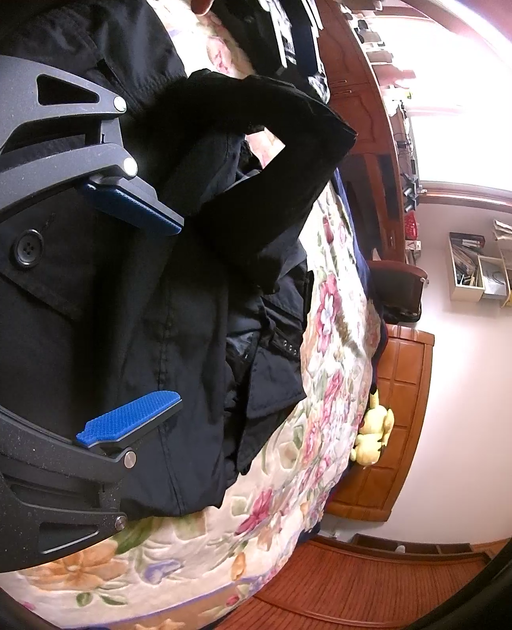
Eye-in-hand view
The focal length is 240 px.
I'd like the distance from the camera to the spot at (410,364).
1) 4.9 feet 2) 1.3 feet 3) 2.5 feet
1)

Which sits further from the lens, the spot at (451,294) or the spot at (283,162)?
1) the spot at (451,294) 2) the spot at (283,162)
1)

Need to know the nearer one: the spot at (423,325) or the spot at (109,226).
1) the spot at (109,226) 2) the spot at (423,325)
1)

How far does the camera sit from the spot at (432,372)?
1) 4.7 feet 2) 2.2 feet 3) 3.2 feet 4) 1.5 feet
1)

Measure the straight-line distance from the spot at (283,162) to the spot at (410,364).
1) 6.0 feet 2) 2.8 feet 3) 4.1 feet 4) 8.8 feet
1)

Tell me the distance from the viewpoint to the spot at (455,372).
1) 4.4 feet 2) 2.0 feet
1)

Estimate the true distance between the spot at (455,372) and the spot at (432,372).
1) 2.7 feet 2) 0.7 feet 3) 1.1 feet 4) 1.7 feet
2)

